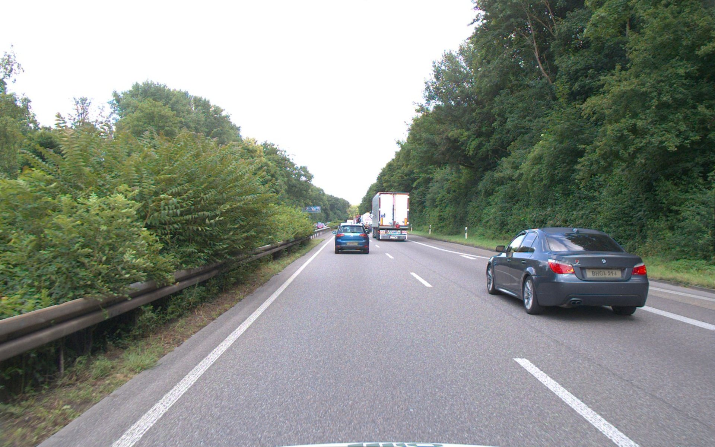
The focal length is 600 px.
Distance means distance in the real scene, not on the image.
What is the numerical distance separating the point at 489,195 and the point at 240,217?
41.7 m

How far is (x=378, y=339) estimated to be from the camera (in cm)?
799

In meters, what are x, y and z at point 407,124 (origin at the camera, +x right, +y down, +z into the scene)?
(4.29, -8.86, 58.43)

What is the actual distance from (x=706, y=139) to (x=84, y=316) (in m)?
21.2

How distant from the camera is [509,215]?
43281 millimetres

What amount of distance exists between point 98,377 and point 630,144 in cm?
1921

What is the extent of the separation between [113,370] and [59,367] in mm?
490

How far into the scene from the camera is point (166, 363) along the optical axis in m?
6.52

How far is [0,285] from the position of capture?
648 cm

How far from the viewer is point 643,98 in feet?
79.1

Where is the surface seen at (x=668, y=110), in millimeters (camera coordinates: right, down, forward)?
(10331, -3522, 20360)

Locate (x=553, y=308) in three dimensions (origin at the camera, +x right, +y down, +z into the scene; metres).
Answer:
(2.98, 1.32, 9.42)

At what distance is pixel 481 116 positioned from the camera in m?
54.9

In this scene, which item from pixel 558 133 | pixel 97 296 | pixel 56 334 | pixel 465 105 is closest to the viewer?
pixel 56 334

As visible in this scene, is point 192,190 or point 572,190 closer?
point 192,190

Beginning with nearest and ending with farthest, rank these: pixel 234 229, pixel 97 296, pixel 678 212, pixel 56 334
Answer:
pixel 56 334 < pixel 97 296 < pixel 234 229 < pixel 678 212

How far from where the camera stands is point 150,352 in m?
6.76

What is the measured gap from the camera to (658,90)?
66.7 feet

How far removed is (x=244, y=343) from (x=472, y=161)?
54.9 meters

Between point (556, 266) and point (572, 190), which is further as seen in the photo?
point (572, 190)

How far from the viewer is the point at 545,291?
9.38m

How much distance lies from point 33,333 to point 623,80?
21.8 m

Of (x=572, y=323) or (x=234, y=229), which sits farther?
(x=234, y=229)
